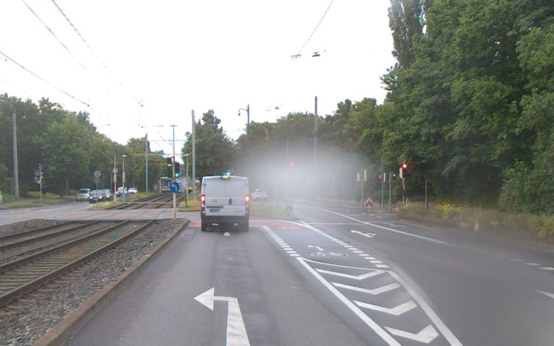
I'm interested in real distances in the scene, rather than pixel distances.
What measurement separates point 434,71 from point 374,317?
30.8 metres

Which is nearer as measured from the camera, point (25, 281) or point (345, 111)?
point (25, 281)

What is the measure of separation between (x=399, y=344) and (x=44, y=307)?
16.5 ft

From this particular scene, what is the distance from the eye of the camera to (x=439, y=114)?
38313mm

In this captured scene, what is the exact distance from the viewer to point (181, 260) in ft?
54.3

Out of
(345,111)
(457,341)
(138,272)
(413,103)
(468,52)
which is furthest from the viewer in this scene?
(345,111)

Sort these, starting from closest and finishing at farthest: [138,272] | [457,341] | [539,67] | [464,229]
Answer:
[457,341] < [138,272] < [539,67] < [464,229]

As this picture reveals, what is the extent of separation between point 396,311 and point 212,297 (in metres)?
2.79

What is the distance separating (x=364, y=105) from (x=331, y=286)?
60087mm

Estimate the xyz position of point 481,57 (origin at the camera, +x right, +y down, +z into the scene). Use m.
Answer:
(11.20, -6.03, 39.72)

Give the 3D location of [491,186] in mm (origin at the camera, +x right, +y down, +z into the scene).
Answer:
(11714, 700, 39396)

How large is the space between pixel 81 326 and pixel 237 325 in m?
1.82

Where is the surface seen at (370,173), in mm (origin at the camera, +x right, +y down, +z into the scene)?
(8666, 73, 66441)

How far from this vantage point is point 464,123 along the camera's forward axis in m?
35.1

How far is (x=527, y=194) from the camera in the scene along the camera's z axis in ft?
105

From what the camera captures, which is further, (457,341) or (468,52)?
(468,52)

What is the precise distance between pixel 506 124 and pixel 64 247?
20960 millimetres

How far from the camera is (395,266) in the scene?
1588 centimetres

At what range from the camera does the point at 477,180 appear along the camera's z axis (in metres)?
39.6

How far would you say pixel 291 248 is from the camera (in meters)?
20.7

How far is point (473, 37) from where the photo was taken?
123 feet

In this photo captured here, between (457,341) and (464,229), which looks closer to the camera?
(457,341)

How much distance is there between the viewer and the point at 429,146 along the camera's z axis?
124 feet
